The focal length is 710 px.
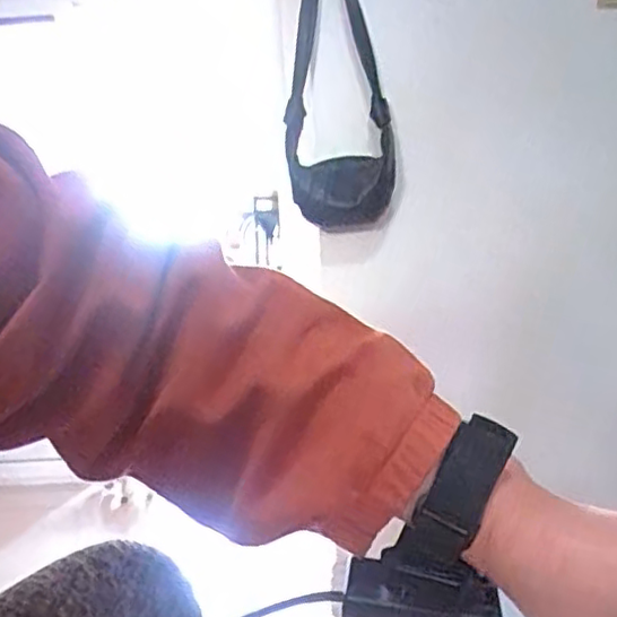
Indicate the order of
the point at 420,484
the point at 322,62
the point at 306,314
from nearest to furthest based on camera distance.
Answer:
the point at 420,484 < the point at 306,314 < the point at 322,62

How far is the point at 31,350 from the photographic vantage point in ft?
0.938

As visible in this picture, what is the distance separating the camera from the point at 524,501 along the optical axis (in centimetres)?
30.0

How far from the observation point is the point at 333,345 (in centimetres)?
31.7

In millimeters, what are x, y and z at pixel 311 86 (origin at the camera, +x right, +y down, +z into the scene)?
(5, -424, 1367)

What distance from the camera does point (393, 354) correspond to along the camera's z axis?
0.323m

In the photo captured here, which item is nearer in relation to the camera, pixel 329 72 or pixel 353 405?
pixel 353 405

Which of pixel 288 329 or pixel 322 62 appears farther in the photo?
pixel 322 62

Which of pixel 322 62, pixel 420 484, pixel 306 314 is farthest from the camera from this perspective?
pixel 322 62

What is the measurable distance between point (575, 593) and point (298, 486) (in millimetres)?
118

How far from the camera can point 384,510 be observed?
301 millimetres

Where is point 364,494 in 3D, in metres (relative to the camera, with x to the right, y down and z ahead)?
(0.023, 0.078, 0.297)

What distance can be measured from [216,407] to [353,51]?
1.151 meters

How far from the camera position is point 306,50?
132.6cm

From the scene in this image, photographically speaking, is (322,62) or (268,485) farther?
(322,62)

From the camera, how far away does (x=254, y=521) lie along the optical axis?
317 millimetres

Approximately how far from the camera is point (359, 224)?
4.380ft

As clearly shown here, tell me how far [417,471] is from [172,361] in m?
0.113

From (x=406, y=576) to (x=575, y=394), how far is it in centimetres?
166.3

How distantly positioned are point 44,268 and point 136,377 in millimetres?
57

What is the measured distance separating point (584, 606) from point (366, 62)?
1218 millimetres

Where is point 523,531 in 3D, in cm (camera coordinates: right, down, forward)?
(8.9, 9.3, 29.3)

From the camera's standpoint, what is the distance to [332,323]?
328 mm
